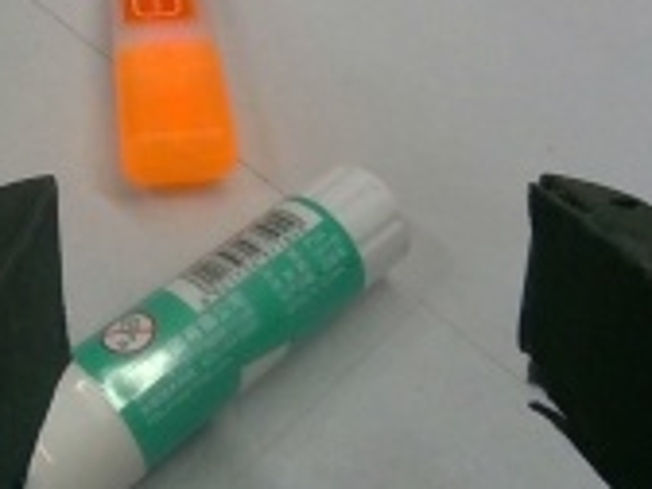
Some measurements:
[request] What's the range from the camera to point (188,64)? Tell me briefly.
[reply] Its depth is about 7.8 in.
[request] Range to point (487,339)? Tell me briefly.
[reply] Depth: 7.3 in.
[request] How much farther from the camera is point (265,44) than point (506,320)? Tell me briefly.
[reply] Point (265,44) is 1.7 in farther back.
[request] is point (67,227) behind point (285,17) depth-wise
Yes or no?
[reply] no
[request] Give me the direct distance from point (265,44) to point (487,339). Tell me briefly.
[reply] It's about 4.0 in.
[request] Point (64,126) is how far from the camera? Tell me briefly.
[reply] Roughly 8.1 in.
